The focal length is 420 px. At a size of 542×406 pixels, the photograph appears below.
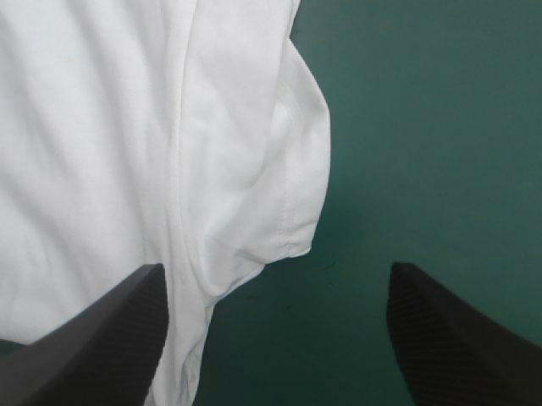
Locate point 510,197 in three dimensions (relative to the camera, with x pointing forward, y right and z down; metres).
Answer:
(0.221, 0.126, 0.007)

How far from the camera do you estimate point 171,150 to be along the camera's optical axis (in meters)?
0.199

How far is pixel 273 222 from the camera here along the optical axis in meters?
0.198

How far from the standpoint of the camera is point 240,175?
0.208m

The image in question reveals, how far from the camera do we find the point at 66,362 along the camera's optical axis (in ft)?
0.236

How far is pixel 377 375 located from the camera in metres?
0.232

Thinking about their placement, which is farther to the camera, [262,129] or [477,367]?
[262,129]

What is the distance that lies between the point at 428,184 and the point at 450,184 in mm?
11

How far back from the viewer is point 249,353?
23.3cm

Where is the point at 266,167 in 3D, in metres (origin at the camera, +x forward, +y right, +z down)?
(0.207, -0.002, -0.008)

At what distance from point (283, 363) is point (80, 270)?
0.122 metres

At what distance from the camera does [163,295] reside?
11.8 centimetres

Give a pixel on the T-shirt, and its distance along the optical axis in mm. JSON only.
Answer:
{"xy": [102, 127], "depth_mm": 217}

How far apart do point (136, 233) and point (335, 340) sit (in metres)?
0.122

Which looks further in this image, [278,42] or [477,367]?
[278,42]

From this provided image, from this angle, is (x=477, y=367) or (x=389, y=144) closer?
(x=477, y=367)

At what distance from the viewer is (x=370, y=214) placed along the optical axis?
225 mm

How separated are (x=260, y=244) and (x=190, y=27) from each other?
107mm
